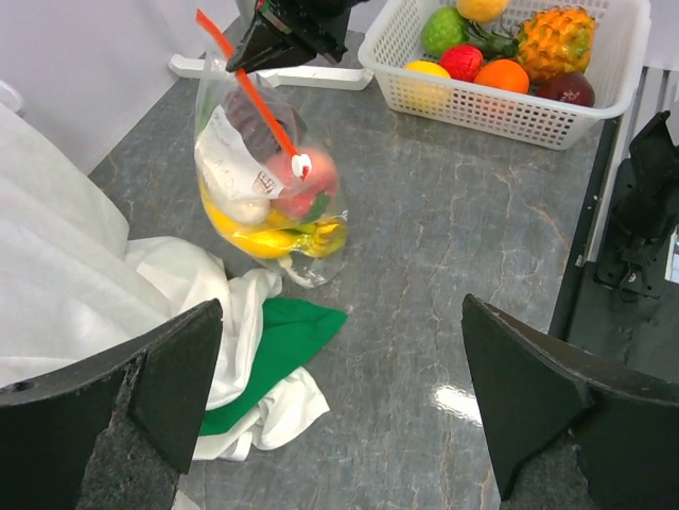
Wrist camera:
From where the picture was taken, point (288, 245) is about 43.7 cm away.
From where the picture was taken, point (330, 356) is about 47.6 cm away.
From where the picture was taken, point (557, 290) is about 48.8 cm away.
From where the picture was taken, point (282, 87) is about 71.4 cm away.
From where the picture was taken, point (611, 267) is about 48.7 cm away.
